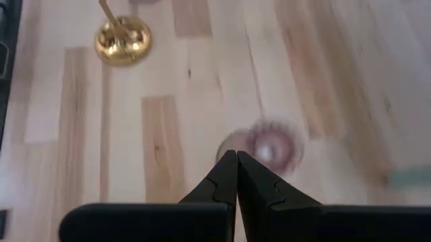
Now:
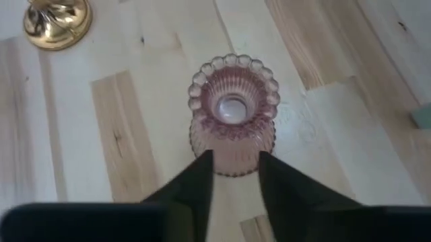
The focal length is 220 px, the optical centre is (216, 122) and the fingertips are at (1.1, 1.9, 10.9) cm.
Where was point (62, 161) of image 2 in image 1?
[109, 160]
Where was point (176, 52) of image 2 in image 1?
[215, 88]
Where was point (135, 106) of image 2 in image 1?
[175, 125]
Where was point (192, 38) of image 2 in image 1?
[230, 79]
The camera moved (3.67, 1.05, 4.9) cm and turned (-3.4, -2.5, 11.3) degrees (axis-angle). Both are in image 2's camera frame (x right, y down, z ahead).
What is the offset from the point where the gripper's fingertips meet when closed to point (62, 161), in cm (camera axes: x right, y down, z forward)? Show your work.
In image 1: (109, 160)
Lens distortion: small
Without the rotation = (109, 160) rotated by (3.4, 2.5, -11.3) degrees = (130, 165)
Parallax in x = 130 - 62 = 68 px
Pixels from centre = 130 - 216 = -86 px
Depth = (focal length · move right - pixels from centre · move ahead) / parallax = (220 · 3.67 - (-86) · 4.9) / 68 = (807.4 - (-421.4)) / 68 = 1228.8 / 68 = 18.1 cm
Right of the camera ≈ -12.8 cm
Down from the camera ≈ 3.3 cm
From the fingertips = (right, down, depth) - fingertips = (-12.8, 3.3, 18.1) - (1.1, 1.9, 10.9) = (-13.9, 1.4, 7.2) cm
Is that point where the fingertips would close? no
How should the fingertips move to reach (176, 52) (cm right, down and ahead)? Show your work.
In image 1: (215, 88)
Lens distortion: small
Without the rotation = (215, 88) rotated by (3.4, 2.5, -11.3) degrees = (217, 74)
Parallax in x = 217 - 176 = 41 px
Pixels from centre = 217 - 216 = 1 px
Depth = (focal length · move right - pixels from centre · move ahead) / parallax = (220 · 3.67 - 1 · 4.9) / 41 = (807.4 - 4.9) / 41 = 802.5 / 41 = 19.6 cm
Right of the camera = (x - centre x) · depth / focal length = (176 - 216) · 19.6 / 220 = -3.6 cm
Down from the camera = (y - centre y) · depth / focal length = (52 - 122) · 19.6 / 220 = -6.2 cm
From the fingertips = (right, down, depth) - fingertips = (-3.6, -6.2, 19.6) - (1.1, 1.9, 10.9) = (-4.7, -8.1, 8.7) cm
Is that point where the fingertips would close? no
